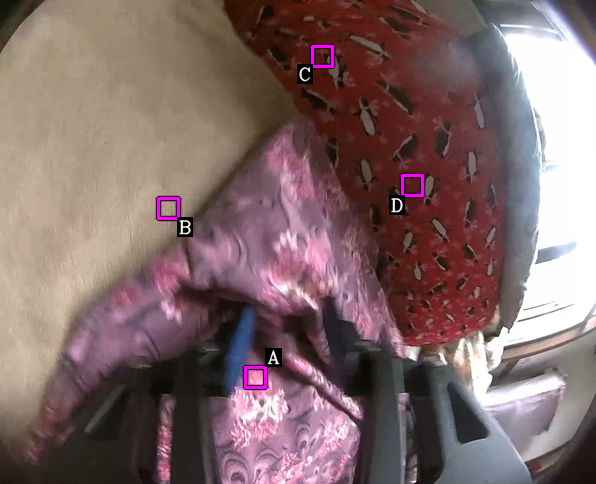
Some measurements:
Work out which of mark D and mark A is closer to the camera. mark A
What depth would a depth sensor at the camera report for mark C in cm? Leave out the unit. 22.4
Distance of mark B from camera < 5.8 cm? No
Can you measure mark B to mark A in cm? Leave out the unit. 10.8
